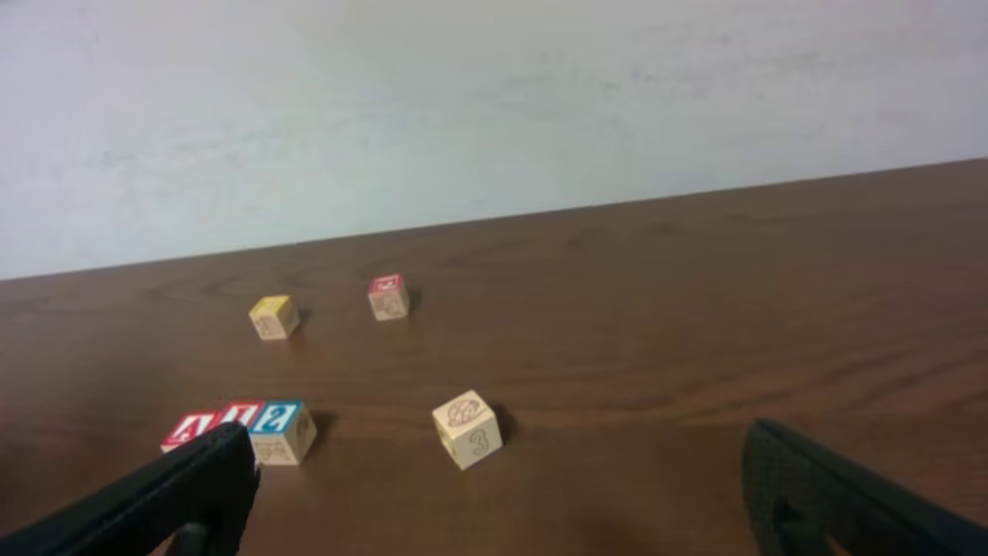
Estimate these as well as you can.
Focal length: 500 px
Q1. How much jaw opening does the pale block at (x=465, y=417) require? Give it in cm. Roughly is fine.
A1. 3 centimetres.

